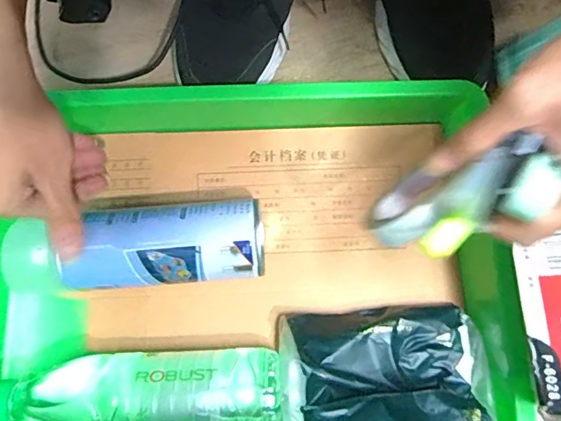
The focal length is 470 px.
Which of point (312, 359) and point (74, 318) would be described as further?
point (74, 318)

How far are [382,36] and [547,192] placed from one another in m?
0.284

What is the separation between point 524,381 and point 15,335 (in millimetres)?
402

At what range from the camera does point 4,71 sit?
24.7 centimetres

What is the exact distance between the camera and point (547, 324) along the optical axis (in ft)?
1.008

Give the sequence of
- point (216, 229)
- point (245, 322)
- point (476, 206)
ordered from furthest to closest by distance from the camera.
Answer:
point (245, 322) > point (216, 229) > point (476, 206)

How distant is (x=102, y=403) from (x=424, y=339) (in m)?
0.249

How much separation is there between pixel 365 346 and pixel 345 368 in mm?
22

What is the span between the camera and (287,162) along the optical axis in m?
0.429

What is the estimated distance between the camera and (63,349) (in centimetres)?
41.6

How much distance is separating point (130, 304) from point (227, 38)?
0.816 ft

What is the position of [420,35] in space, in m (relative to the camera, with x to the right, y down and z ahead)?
(0.129, -0.162, 0.418)

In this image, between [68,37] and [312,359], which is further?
[68,37]

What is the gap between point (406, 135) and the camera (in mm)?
433

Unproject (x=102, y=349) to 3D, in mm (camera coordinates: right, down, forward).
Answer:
(-149, 115, 412)

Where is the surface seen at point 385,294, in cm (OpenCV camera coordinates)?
(9.0, 7.0, 41.3)

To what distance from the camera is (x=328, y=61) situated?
462 millimetres

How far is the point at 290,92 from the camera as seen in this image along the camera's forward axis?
0.389 metres

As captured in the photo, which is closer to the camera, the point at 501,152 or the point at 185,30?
the point at 501,152

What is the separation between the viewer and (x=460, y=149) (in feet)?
0.817

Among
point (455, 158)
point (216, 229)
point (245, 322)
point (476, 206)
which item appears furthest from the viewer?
point (245, 322)

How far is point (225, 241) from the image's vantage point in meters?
0.362

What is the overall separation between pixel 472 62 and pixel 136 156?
321 millimetres
